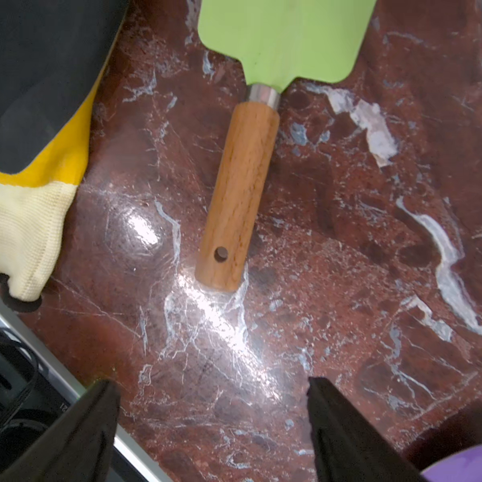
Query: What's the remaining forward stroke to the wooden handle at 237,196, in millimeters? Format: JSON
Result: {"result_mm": 52}
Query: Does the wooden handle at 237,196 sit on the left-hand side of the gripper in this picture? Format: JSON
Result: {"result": false}
